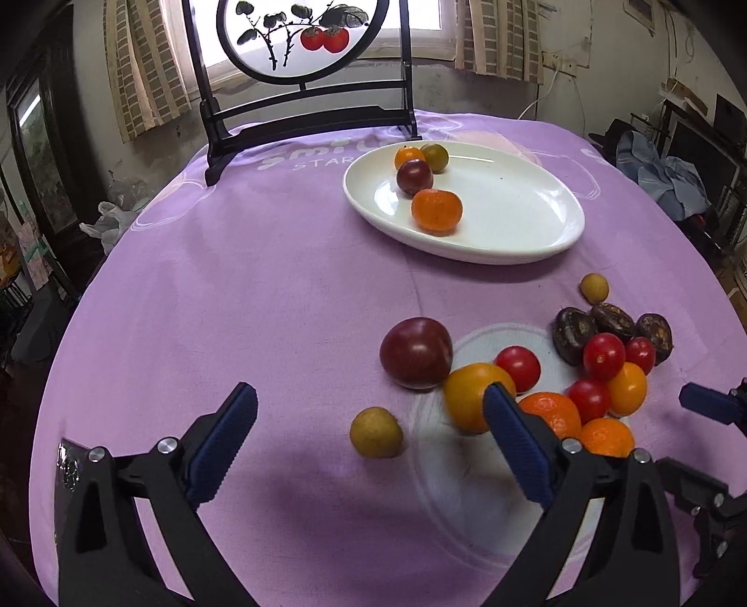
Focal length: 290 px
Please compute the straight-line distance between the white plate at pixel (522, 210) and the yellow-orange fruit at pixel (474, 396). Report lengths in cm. 23.8 centimetres
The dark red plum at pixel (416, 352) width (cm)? 4.1 centimetres
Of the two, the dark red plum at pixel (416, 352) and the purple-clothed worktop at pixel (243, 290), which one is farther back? the purple-clothed worktop
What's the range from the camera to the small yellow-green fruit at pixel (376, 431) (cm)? 13.0 centimetres
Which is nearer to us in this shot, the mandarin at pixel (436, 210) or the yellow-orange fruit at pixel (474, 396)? the yellow-orange fruit
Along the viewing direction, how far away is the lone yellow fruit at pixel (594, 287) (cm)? 18.4 centimetres
